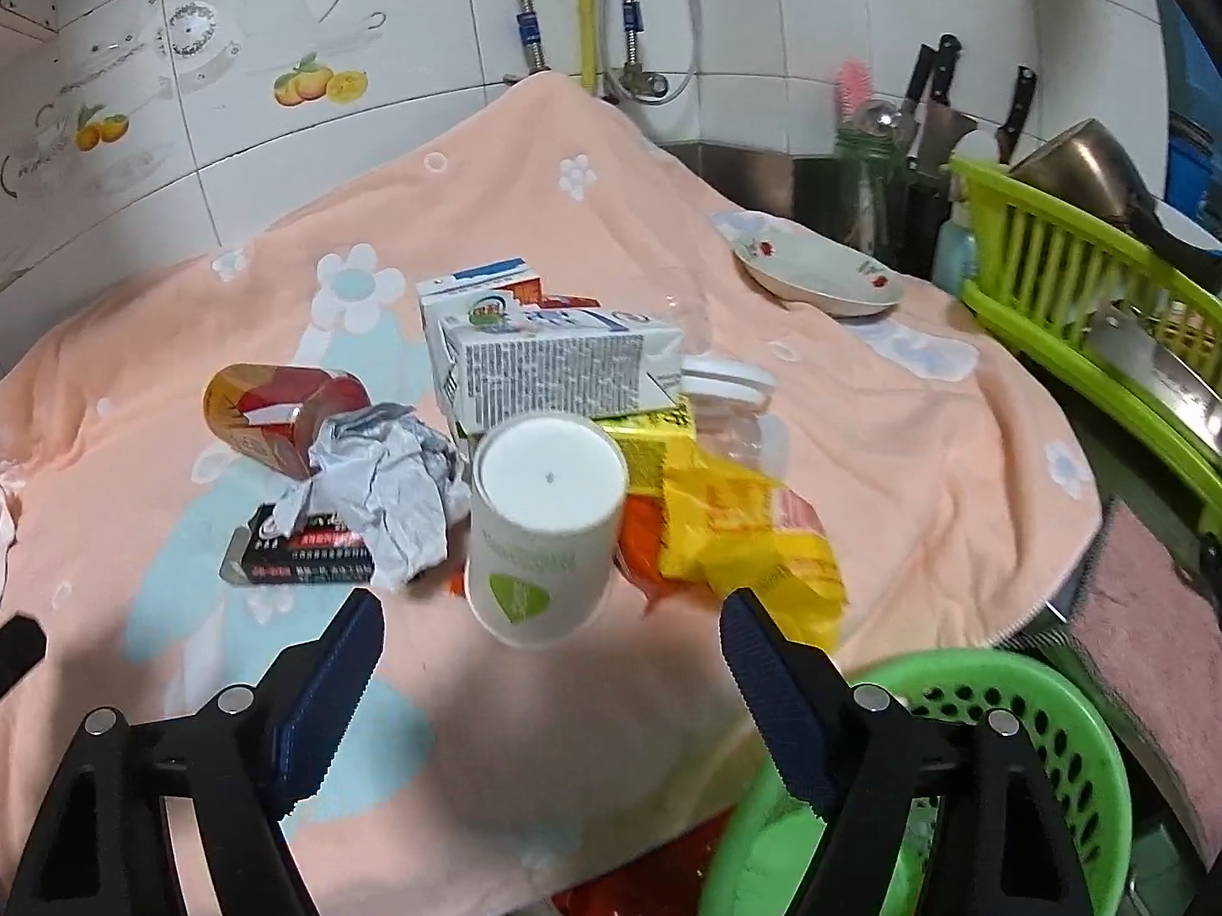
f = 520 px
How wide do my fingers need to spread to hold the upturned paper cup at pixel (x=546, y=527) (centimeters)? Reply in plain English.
The upturned paper cup at pixel (x=546, y=527) is roughly 5.1 cm across.
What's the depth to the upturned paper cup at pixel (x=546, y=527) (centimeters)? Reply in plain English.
From the lens, the upturned paper cup at pixel (x=546, y=527) is about 16.3 cm away.
